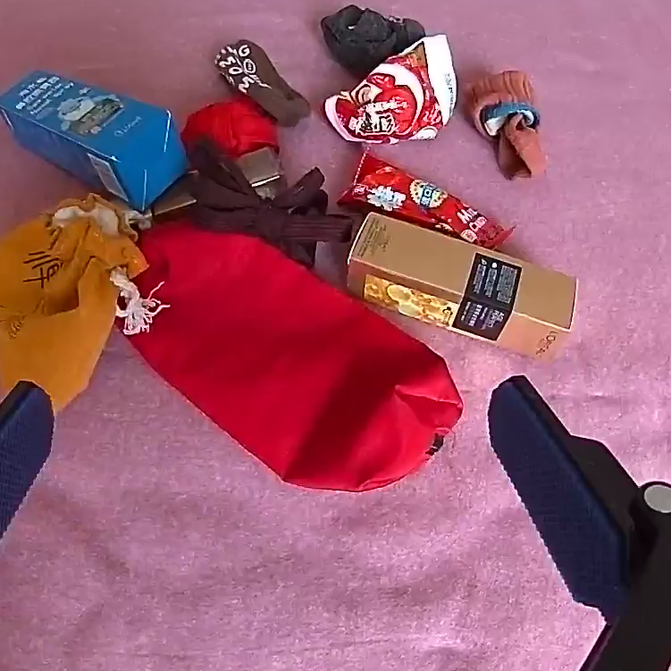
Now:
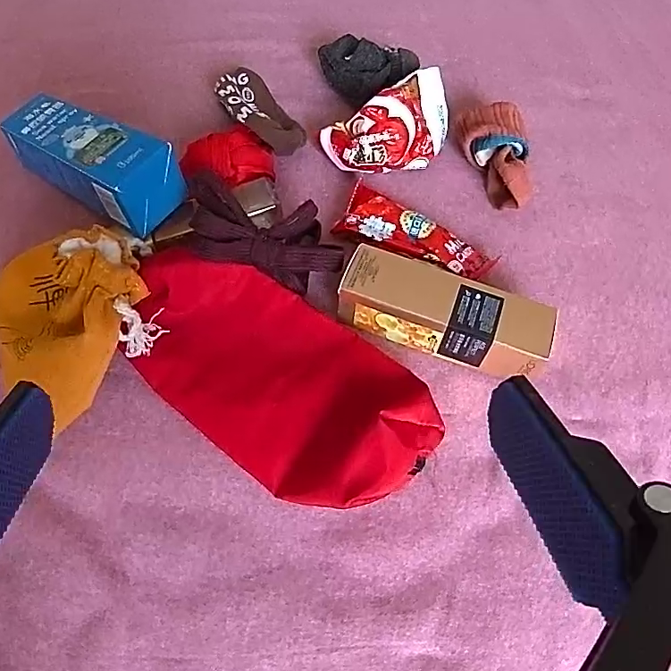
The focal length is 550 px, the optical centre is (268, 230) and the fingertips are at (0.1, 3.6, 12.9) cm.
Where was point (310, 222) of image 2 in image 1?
[316, 192]
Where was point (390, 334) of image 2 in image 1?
[403, 307]
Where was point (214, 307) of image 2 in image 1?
[217, 280]
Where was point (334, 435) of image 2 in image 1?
[345, 414]
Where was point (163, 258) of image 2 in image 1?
[163, 230]
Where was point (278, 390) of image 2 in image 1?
[285, 366]
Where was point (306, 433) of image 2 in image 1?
[315, 413]
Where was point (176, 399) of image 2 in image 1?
[177, 378]
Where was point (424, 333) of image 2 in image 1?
[439, 305]
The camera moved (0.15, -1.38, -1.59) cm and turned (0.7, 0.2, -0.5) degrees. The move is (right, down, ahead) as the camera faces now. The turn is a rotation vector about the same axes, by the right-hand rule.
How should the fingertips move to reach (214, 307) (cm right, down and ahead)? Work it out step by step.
Same point in image 1: (217, 280)
Lens distortion: small
Without the rotation = (217, 280) rotated by (-0.7, -0.2, 0.5) degrees = (215, 286)
Parallax in y = 286 - 307 = -21 px
Pixels from centre = 286 - 230 = 56 px
Depth = (focal length · move down - pixels from centre · move ahead) / parallax = (550 · (-1.38) - 56 · (-1.59)) / (-21) = (-759 - (-89.04)) / (-21) = -669.96 / (-21) = 31.9 cm
Right of the camera = (x - centre x) · depth / focal length = (214 - 268) · 31.9 / 550 = -3.1 cm
Down from the camera = (y - centre y) · depth / focal length = (307 - 230) · 31.9 / 550 = 4.5 cm
From the fingertips = (right, down, depth) - fingertips = (-3.1, 4.5, 31.9) - (0.1, 3.6, 12.9) = (-3.2, 0.9, 19.0) cm
Is that point where the fingertips would close? no
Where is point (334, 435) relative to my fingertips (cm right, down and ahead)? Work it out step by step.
Same point in image 1: (345, 414)
Lens distortion: too large to triangulate
Estimated depth ≈ 26.3 cm
Right of the camera ≈ 3.3 cm
Down from the camera ≈ 10.4 cm
From the fingertips = (right, down, depth) - fingertips = (3.3, 10.4, 26.3) - (0.1, 3.6, 12.9) = (3.2, 6.8, 13.4) cm
Is that point where the fingertips would close? no
